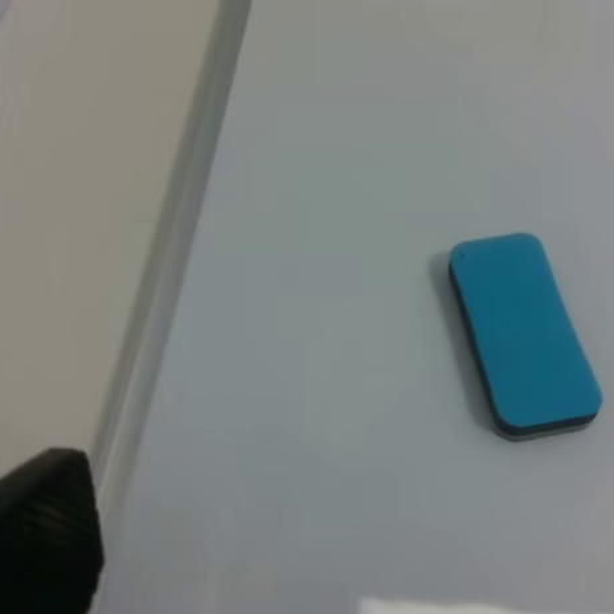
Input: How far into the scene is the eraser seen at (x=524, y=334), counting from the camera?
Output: Its depth is about 39.6 centimeters.
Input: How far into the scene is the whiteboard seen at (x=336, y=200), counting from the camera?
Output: Its depth is about 46.0 centimeters.
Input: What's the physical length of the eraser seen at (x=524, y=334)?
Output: Probably 10.8 centimeters.
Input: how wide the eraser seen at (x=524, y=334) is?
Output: I'd say 5.1 centimeters.
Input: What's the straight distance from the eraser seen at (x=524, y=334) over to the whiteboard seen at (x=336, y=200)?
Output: Roughly 13.7 centimeters.
